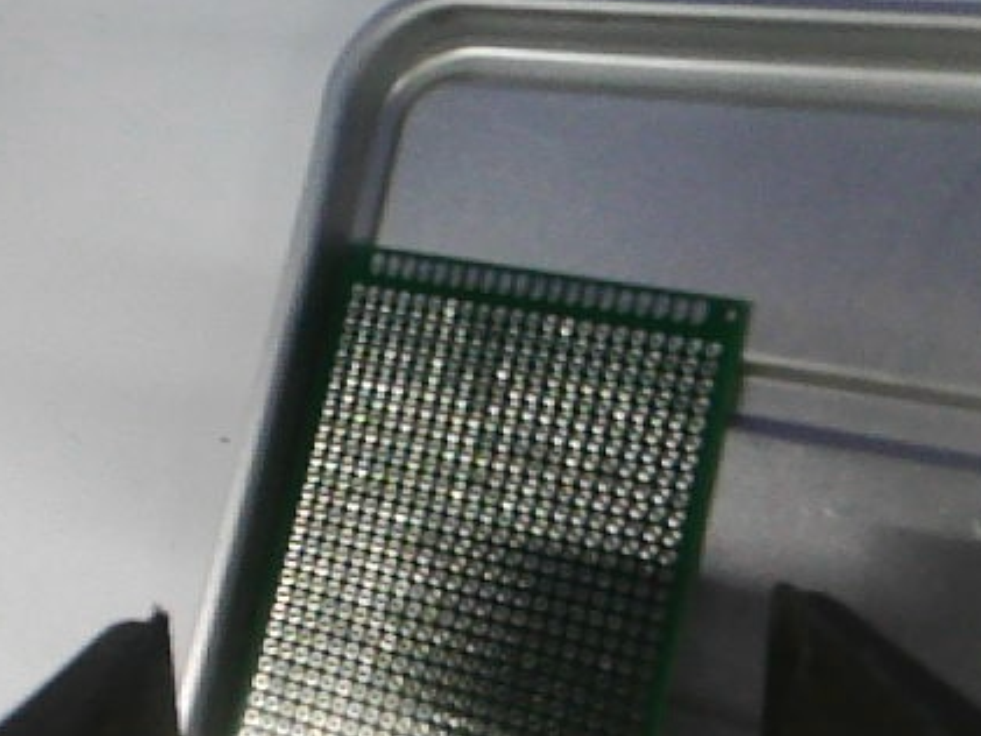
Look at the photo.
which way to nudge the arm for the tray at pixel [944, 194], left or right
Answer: right
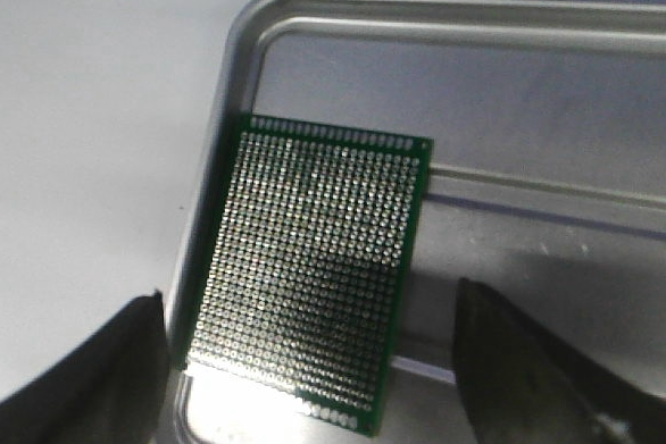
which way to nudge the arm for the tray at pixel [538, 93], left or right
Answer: right
